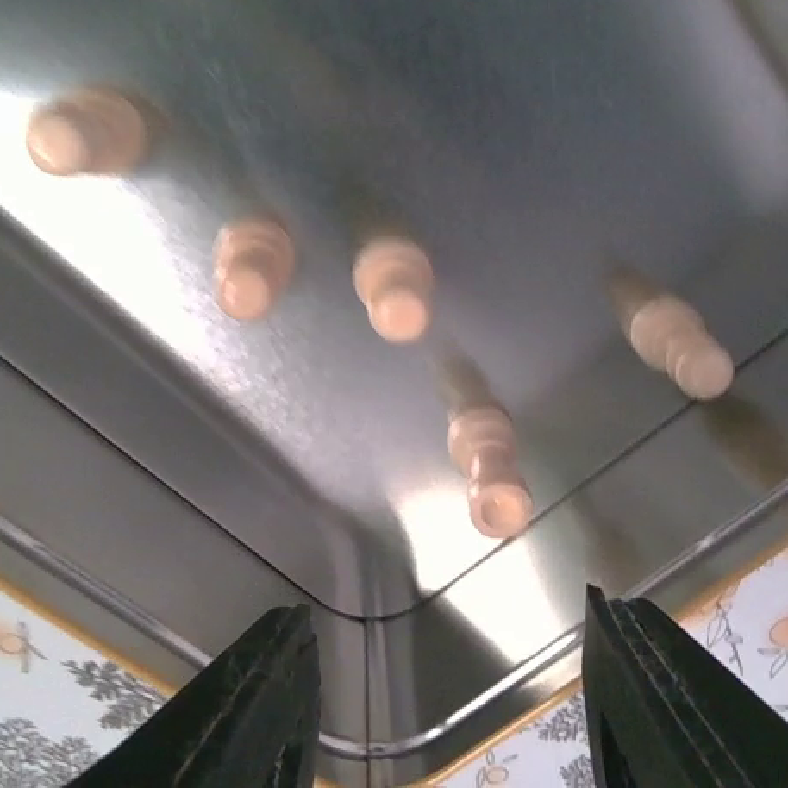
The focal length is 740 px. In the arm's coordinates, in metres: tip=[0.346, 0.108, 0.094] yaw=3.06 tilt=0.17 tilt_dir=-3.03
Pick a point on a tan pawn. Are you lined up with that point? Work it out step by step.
Tan pawn: at (394, 275)
Where the gripper would land: (408, 388)
Offset right in the picture ≈ -0.004 m
Offset up in the picture ≈ 0.031 m
Picture right, in the arm's axes = (cos(yaw), sin(yaw)) = (cos(3.06), sin(3.06)) = (-0.997, 0.082)
Picture up, in the arm's axes = (-sin(yaw), cos(yaw)) = (-0.082, -0.997)
Move = offset right · picture right + offset up · picture up = -0.004 · (-0.997, 0.082) + 0.031 · (-0.082, -0.997) = (0.001, -0.031) m
Target = tip + move = (0.346, 0.108) + (0.001, -0.031) = (0.347, 0.077) m
Distance to move = √(0.001² + (-0.031)²) = 0.031 m
Lined up (within 0.02 m)? 0.031 ≥ 0.02, so no
